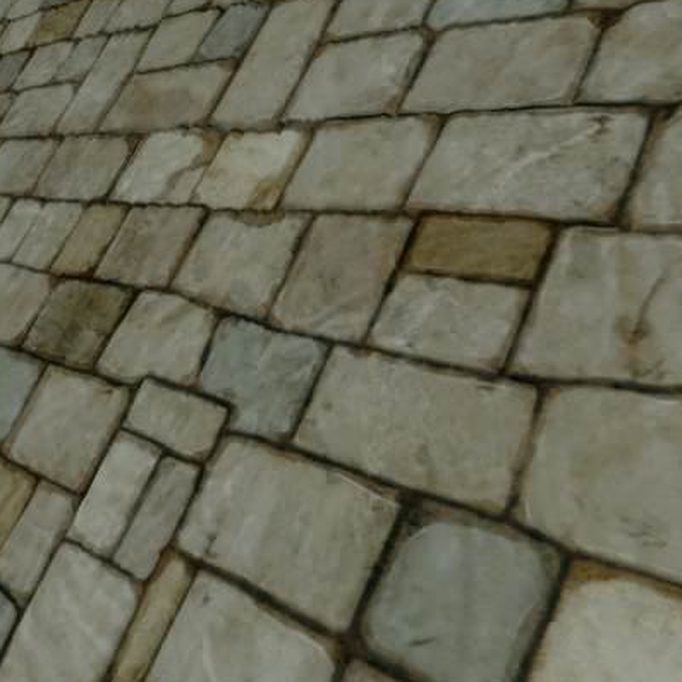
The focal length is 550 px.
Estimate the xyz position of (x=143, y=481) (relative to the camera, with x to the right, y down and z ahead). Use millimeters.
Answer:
(-582, 418, 1540)

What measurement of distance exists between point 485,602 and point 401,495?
0.28 meters

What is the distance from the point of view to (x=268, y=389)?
59.5 inches

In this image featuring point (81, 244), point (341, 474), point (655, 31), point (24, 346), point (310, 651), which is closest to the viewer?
point (310, 651)

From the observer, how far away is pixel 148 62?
275 cm

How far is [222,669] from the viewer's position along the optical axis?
45.8 inches

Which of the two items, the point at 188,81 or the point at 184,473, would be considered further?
the point at 188,81

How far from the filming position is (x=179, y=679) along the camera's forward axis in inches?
47.1

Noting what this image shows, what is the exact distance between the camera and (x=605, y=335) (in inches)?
47.6

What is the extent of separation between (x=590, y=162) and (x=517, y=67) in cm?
44

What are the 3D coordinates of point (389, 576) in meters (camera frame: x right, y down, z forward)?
(0.10, 0.51, 1.13)

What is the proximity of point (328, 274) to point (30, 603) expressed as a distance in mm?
1308

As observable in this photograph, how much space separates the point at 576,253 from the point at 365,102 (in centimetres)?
93

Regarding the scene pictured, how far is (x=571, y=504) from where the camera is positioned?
1064 mm

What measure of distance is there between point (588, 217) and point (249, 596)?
119 cm

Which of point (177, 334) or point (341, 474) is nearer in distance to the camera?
point (341, 474)

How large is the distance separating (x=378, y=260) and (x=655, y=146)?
688 millimetres

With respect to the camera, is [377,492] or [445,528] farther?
[377,492]

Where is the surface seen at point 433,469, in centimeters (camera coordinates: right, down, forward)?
(20, 29, 121)

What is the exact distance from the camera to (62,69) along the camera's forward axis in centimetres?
314

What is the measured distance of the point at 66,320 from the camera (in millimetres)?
2076

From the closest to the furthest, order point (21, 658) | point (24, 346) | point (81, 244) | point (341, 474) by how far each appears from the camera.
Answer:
1. point (341, 474)
2. point (21, 658)
3. point (24, 346)
4. point (81, 244)

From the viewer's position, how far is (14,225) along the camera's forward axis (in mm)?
2583
